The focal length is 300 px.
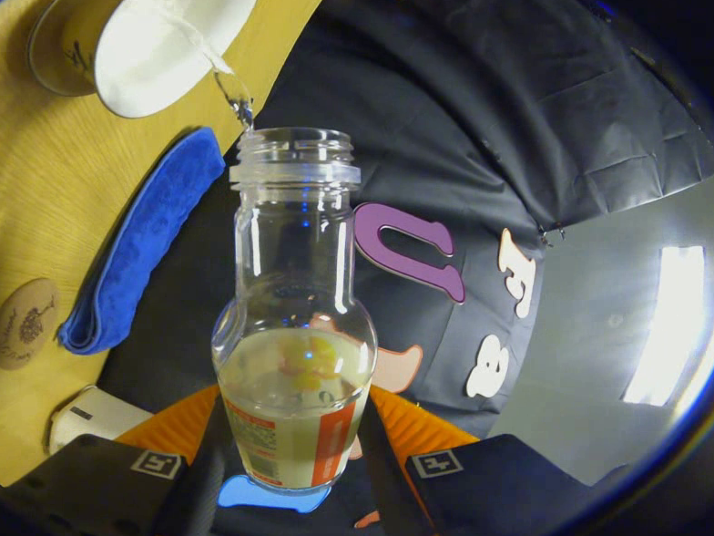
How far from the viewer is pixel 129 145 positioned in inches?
7.31

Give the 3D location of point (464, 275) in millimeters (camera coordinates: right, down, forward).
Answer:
(342, 30, 881)

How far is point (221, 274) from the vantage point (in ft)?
1.725

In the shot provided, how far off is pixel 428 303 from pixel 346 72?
2.451 feet

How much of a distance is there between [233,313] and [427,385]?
786 mm

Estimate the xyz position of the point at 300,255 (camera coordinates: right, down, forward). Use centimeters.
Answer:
(-1.6, -0.4, 8.4)

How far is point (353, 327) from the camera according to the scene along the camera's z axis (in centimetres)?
9.4

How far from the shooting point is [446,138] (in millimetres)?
791

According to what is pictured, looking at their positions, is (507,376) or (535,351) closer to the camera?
(507,376)

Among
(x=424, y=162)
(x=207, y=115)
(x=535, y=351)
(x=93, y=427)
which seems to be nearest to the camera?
(x=93, y=427)

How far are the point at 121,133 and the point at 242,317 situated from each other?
0.229 m

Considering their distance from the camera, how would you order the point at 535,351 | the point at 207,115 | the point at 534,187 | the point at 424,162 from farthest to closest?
the point at 535,351
the point at 534,187
the point at 424,162
the point at 207,115

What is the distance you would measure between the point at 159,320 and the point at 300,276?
1.710ft

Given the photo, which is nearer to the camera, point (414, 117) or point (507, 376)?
point (414, 117)

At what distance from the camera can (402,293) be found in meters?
0.727

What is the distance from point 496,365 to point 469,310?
1.088 ft

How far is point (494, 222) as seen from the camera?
1.028 meters

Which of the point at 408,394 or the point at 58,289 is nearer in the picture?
the point at 58,289

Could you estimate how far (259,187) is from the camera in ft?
0.255

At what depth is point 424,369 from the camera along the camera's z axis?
74.3 centimetres

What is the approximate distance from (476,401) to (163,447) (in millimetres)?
1076

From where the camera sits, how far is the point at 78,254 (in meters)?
0.189

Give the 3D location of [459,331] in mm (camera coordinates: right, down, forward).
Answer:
(322, 218, 841)
